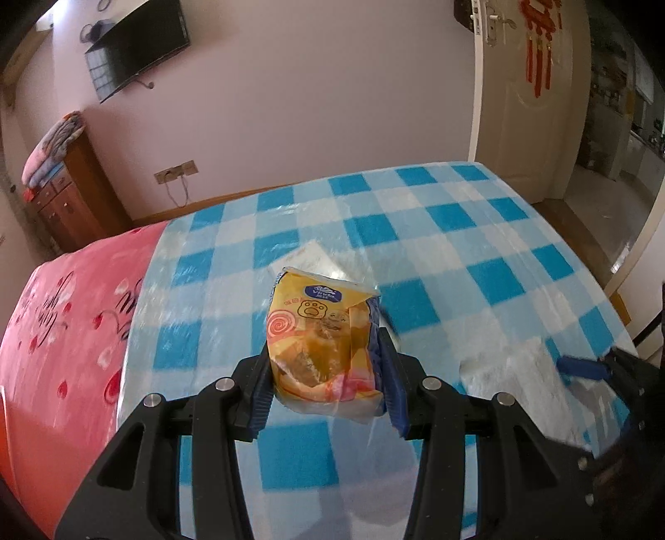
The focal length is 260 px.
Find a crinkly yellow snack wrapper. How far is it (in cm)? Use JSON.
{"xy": [322, 353], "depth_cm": 9.3}
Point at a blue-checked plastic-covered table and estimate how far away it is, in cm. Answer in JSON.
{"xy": [478, 258], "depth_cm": 25.5}
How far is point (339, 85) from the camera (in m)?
1.036
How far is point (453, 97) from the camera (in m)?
1.046
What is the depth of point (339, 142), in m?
1.281
